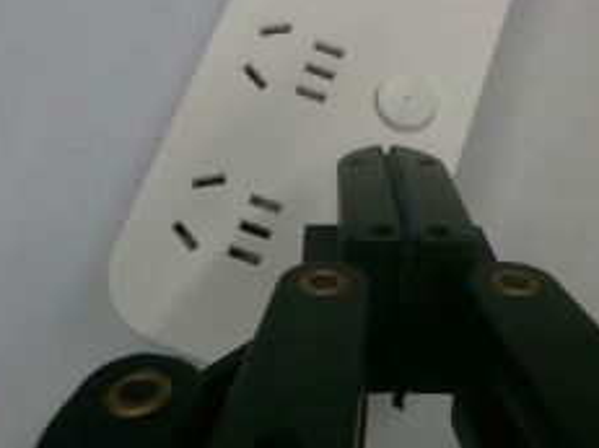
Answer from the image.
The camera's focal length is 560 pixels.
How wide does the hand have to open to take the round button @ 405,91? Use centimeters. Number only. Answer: 1.4
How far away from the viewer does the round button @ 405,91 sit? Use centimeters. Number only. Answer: 13.5
